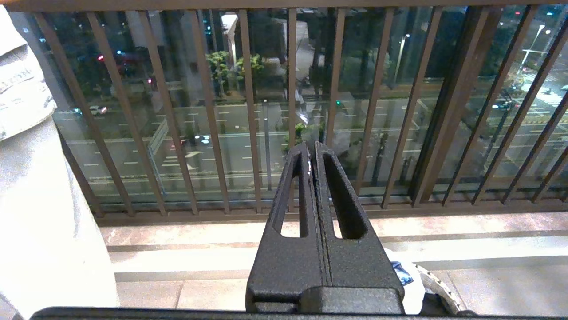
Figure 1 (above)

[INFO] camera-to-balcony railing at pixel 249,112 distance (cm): 88.5
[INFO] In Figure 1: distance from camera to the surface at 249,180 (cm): 107.5
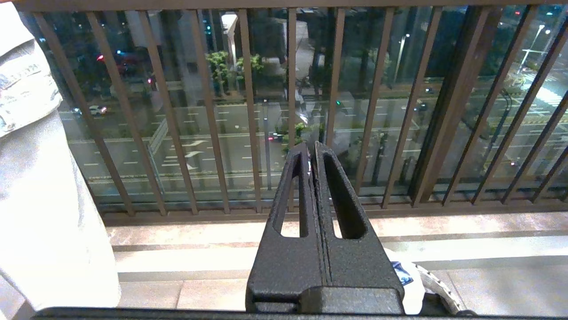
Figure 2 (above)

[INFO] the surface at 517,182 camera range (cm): 109.0
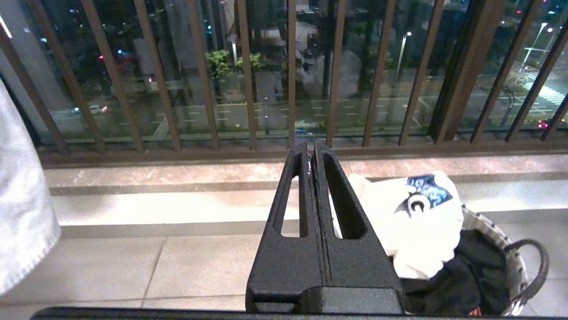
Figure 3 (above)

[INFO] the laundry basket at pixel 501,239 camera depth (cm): 64.8
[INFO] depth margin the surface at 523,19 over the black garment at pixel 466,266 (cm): 14.4
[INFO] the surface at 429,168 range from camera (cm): 95.0
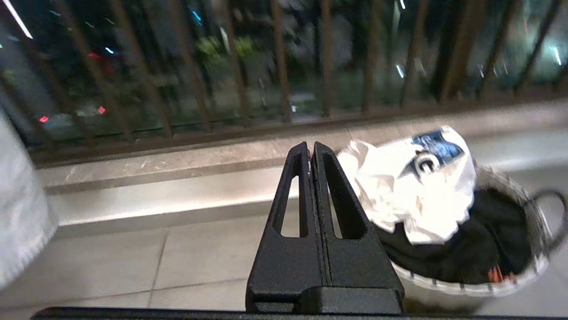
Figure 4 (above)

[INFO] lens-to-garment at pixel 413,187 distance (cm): 56.0
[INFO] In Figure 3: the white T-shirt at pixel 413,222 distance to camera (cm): 59.8
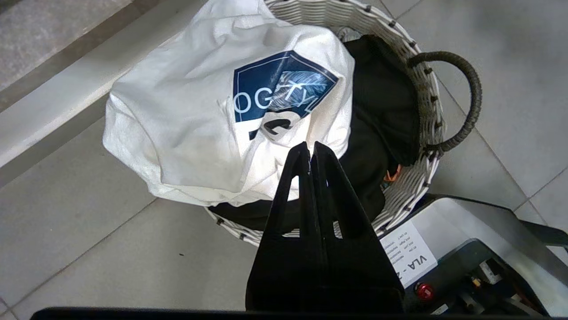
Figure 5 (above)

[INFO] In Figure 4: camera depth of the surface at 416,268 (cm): 56.1
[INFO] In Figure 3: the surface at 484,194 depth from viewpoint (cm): 102.0
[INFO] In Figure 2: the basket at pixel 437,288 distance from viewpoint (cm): 89.0
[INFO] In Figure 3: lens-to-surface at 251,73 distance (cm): 81.8
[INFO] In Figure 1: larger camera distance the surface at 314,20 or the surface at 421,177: surface at 421,177
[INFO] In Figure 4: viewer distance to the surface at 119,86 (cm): 81.7
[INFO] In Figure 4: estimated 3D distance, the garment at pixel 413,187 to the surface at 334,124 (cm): 40.8
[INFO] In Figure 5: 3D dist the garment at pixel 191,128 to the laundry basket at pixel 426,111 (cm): 32.5
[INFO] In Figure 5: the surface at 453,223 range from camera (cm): 49.7
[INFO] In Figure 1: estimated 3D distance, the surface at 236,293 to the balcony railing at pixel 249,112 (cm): 76.4
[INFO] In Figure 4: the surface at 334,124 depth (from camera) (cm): 92.0
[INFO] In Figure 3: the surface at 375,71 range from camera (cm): 83.2
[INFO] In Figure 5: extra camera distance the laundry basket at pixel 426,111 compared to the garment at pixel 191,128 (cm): 14.2
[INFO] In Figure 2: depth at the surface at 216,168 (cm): 103.2
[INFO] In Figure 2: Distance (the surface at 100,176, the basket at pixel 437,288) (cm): 118.4
